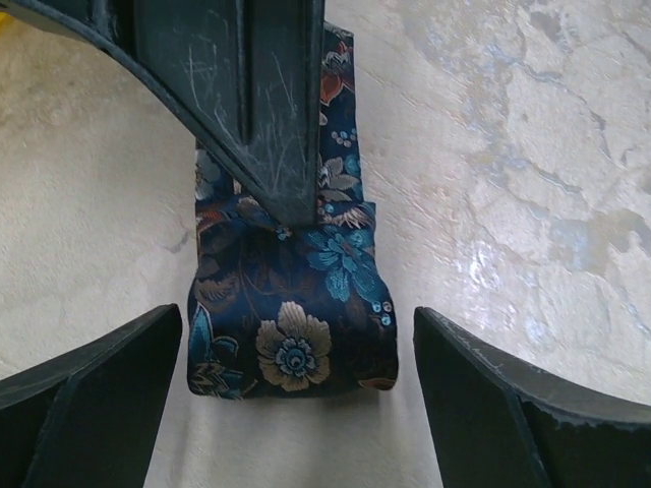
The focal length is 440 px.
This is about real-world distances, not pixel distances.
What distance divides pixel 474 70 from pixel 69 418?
227 mm

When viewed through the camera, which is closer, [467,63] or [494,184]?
[494,184]

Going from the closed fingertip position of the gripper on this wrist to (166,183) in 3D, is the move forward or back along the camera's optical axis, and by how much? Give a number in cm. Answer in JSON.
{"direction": "forward", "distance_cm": 4.9}

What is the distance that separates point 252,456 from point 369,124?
0.153m

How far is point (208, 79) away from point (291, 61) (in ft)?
0.086

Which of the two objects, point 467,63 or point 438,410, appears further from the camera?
point 467,63

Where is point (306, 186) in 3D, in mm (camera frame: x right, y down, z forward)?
(-6, -18, 140)

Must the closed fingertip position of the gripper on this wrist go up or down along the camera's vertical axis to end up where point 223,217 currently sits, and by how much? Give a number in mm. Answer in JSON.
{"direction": "up", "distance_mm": 34}

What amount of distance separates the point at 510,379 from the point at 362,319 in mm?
50

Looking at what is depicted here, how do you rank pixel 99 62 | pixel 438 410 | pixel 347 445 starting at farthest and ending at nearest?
1. pixel 99 62
2. pixel 347 445
3. pixel 438 410

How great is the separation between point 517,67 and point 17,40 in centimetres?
26.0

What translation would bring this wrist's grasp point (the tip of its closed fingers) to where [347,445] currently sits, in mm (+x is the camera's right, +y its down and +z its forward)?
(18, 49, 13)

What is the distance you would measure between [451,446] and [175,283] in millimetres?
122

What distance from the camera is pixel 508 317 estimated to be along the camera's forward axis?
7.13 inches

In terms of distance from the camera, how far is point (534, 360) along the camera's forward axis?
0.575 feet

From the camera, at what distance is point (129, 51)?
5.01 inches

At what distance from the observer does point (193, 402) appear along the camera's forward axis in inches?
6.47

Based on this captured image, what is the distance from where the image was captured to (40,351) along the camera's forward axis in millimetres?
169

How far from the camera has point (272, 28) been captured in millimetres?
127

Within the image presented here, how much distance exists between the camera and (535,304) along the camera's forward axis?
0.602 ft

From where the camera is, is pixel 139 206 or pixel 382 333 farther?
pixel 139 206

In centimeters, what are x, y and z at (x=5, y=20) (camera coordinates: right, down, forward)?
(-16.8, -11.7, 22.5)

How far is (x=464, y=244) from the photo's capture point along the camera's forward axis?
0.629 feet

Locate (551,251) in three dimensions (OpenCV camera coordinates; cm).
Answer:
(9.8, 0.3, 19.2)

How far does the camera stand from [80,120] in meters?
0.207

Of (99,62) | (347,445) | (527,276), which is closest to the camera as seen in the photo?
(347,445)

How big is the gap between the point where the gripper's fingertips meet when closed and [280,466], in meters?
0.057
